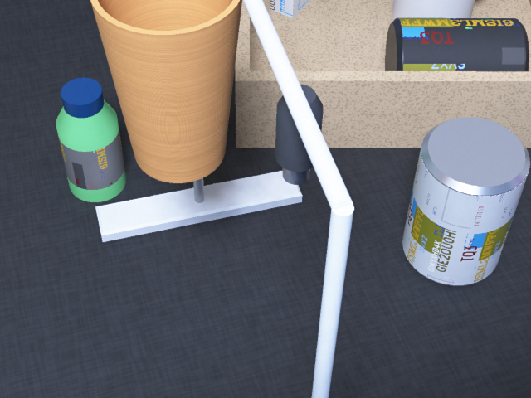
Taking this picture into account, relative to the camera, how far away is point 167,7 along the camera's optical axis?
473mm

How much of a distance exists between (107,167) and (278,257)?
5.88 inches

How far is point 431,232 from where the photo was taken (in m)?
0.654

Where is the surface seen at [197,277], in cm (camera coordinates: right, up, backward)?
(-5.1, -5.9, -69.2)

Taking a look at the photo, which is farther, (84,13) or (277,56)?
(84,13)

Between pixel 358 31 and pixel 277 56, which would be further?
pixel 358 31

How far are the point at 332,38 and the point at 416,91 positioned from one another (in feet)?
0.533

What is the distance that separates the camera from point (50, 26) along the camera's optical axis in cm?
88.4

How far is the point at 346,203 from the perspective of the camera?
320mm

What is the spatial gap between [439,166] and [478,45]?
186mm

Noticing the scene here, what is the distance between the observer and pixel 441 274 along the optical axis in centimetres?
67.9

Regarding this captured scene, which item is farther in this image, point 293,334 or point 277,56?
point 293,334

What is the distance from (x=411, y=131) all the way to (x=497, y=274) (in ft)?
0.473

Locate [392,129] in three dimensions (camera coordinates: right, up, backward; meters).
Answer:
(0.106, 0.058, -0.768)

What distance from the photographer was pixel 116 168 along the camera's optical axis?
0.725 metres

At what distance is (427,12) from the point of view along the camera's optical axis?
0.837 m

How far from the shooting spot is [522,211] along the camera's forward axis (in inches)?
29.12
